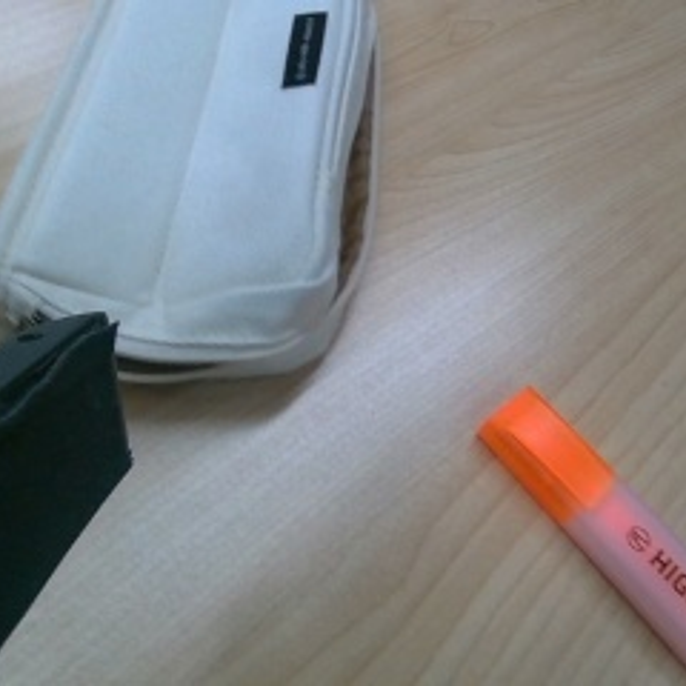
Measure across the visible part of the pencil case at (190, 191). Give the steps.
Actual size ≈ 12.6 cm
Edges: (10, 191), (373, 191)
Apparent size = 373 - 10 = 363 px
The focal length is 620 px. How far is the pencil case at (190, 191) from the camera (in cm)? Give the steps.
Depth = focal length × actual size / apparent size = 620 × 12.6 / 363 = 21.5 cm
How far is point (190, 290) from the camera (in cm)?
19.1
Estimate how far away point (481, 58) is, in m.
0.30
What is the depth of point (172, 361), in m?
0.19
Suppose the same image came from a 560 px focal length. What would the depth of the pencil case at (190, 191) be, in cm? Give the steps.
Depth = focal length × actual size / apparent size = 560 × 12.6 / 363 = 19.4 cm
